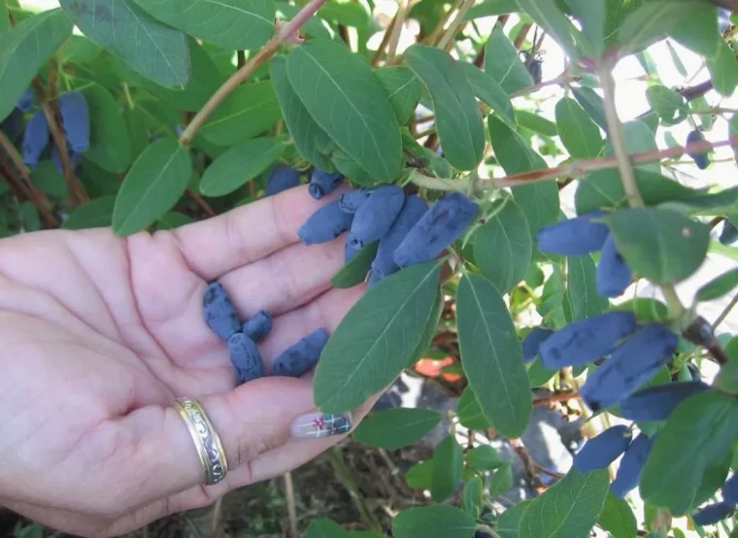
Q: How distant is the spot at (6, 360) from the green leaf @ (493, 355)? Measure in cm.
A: 12.7 centimetres
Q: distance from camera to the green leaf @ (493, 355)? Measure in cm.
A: 24.4 centimetres
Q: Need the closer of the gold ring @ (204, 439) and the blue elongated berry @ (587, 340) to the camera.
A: the blue elongated berry
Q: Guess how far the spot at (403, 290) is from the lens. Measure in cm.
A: 25.2 centimetres
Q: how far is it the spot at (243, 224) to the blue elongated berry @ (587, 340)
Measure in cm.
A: 15.5 centimetres
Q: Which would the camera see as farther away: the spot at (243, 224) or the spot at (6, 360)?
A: the spot at (243, 224)
